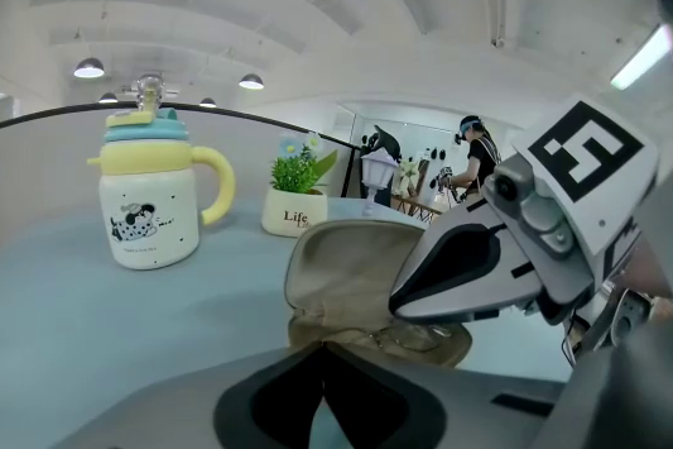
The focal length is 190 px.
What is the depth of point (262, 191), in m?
0.70
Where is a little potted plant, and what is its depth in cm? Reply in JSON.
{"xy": [294, 202], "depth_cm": 30.4}
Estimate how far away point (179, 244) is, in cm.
19.2
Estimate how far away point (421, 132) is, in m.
3.49
